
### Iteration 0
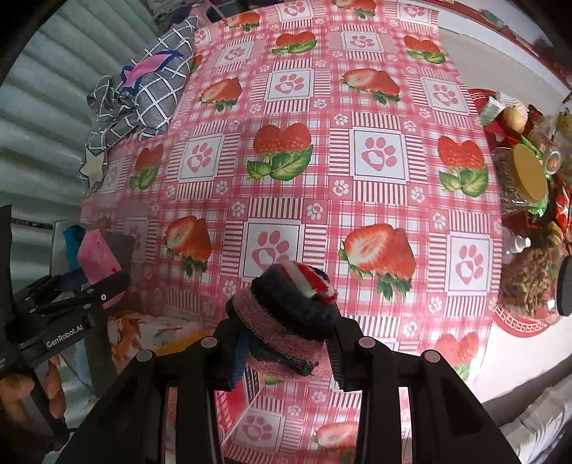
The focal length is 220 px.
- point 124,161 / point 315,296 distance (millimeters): 457

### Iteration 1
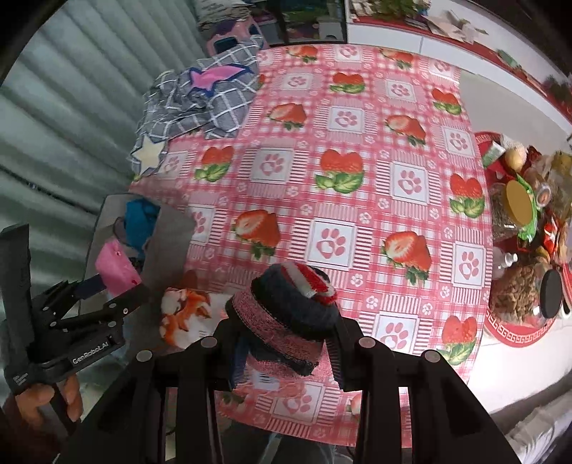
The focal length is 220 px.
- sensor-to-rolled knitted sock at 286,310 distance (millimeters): 95
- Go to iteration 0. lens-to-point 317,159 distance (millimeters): 248
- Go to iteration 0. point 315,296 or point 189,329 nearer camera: point 315,296
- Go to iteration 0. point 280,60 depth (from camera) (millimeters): 278
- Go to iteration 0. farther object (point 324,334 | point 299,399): point 299,399
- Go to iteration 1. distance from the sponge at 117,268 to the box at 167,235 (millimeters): 151
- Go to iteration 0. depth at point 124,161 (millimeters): 330
